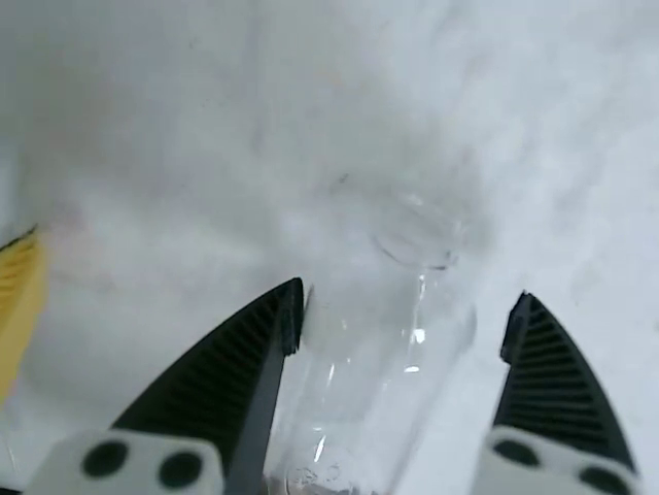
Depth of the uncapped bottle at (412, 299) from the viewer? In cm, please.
13.7 cm
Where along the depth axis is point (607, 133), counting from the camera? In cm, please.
10.7 cm
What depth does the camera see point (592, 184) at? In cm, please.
11.4 cm
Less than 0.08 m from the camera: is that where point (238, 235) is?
No
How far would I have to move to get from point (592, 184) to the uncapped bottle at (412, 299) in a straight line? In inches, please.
2.2 in
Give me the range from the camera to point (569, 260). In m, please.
0.126 m
